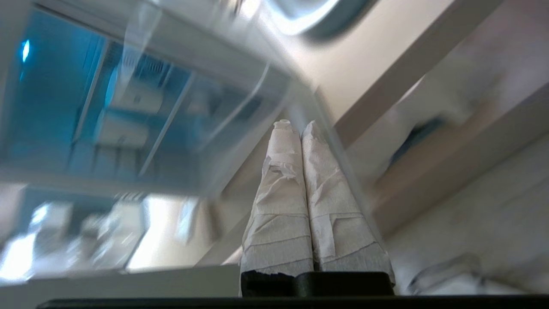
What depth would a depth sensor at the camera report for the spot at (79, 150)? Tell me briefly.
The camera is 54.7 cm from the spot at (79, 150).

What depth would a depth sensor at the camera report for the spot at (56, 251)? Tell me briefly.
The camera is 110.6 cm from the spot at (56, 251).

What depth would a depth sensor at the camera report for the spot at (122, 173)? Tell me briefly.
The camera is 57.2 cm from the spot at (122, 173).

What depth would a depth sensor at the camera report for the spot at (438, 142)? Tell me briefly.
The camera is 81.6 cm from the spot at (438, 142).

What depth would a depth sensor at the camera report for the spot at (200, 158)? Tell me briefly.
The camera is 72.4 cm from the spot at (200, 158).

